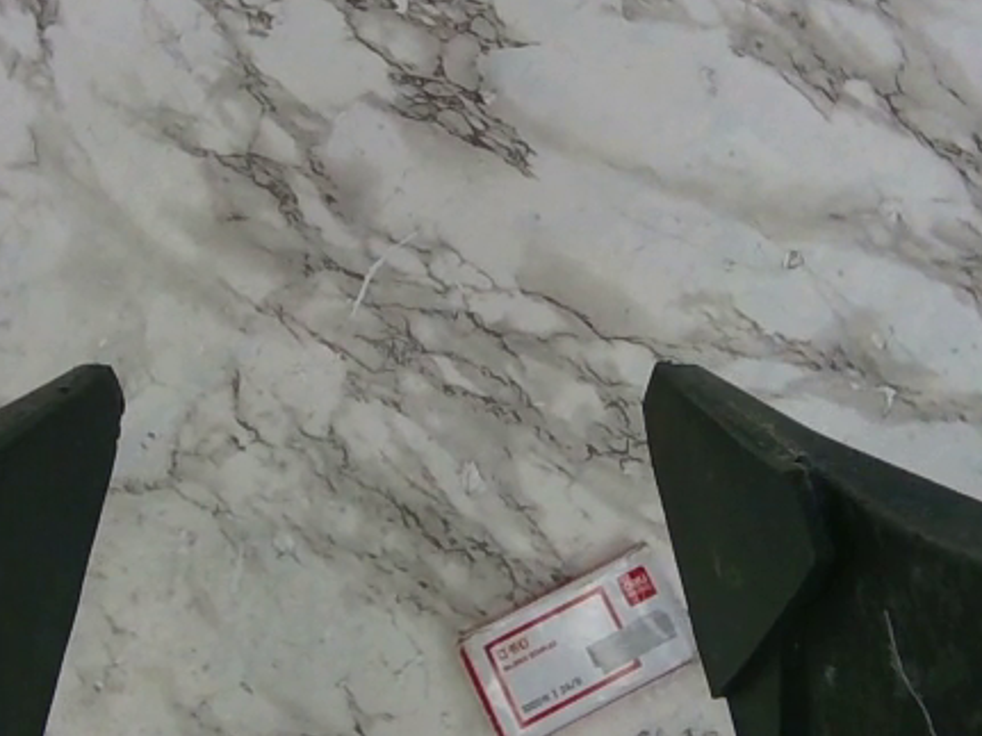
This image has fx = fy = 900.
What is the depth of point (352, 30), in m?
0.366
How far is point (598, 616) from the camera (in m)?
0.284
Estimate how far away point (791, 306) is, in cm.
32.9
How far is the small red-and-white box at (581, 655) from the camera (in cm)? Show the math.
Physical span ≈ 3.6 cm
Edge pixels: (550, 593), (606, 703)
Apparent span = √((606 − 550)² + (703 − 593)²) = 123 px
Distance from the camera = focal length × physical span / apparent span = 900 × 3.6 / 123 = 26.3 cm
